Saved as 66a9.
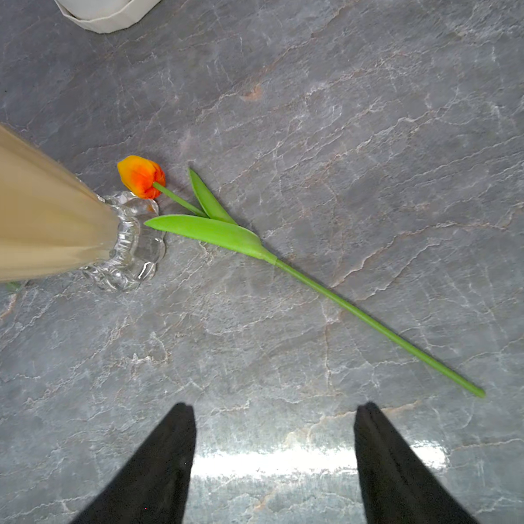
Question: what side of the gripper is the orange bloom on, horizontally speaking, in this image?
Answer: left

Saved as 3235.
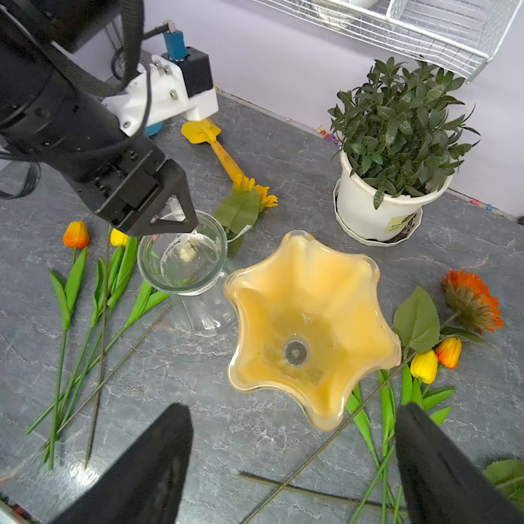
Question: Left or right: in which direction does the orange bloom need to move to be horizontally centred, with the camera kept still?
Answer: left

